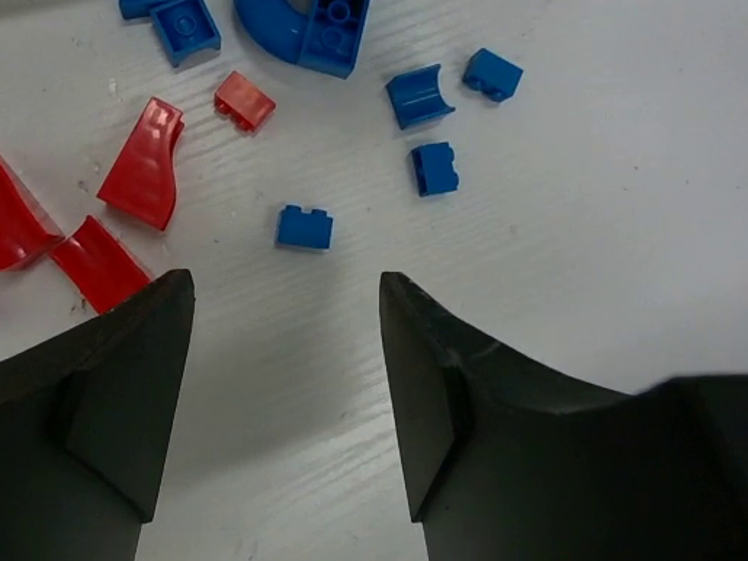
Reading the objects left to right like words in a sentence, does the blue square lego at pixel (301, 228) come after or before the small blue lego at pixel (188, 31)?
after
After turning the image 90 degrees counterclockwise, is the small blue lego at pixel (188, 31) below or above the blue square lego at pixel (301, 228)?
below
